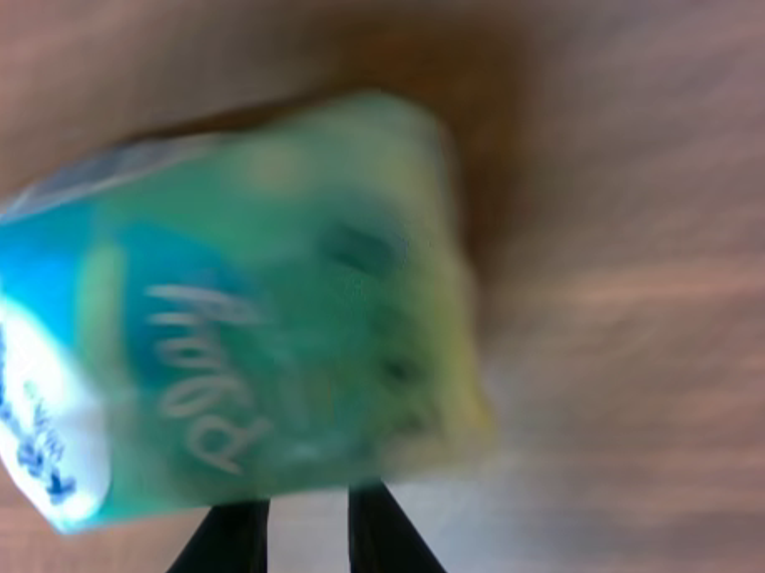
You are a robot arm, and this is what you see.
Q: What is the separation between the fingertips and the teal packet at pixel (199, 319)?
A: 0.041m
